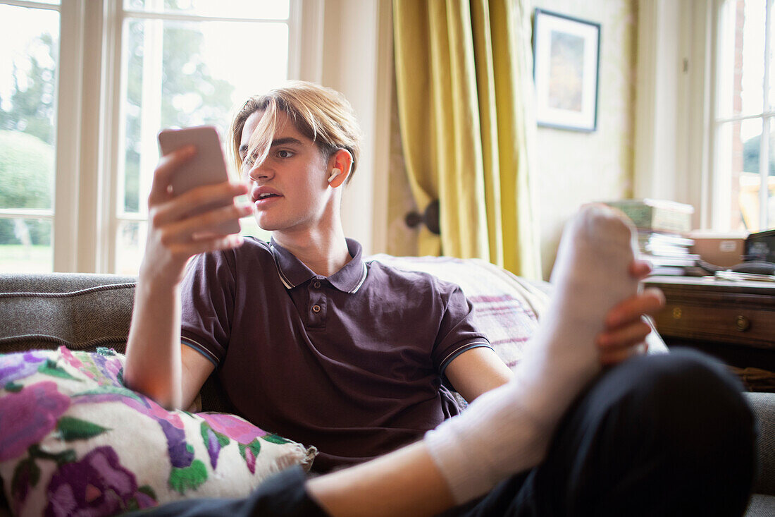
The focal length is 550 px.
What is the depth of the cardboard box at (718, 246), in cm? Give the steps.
Edges: (692, 247), (743, 250)
Actual span ≈ 19.5 cm
Span in pixels = √((743 − 692)² + (250 − 247)²) = 51 px
Distance = focal length × actual span / span in pixels = 550 × 19.5 / 51 = 210.3 cm
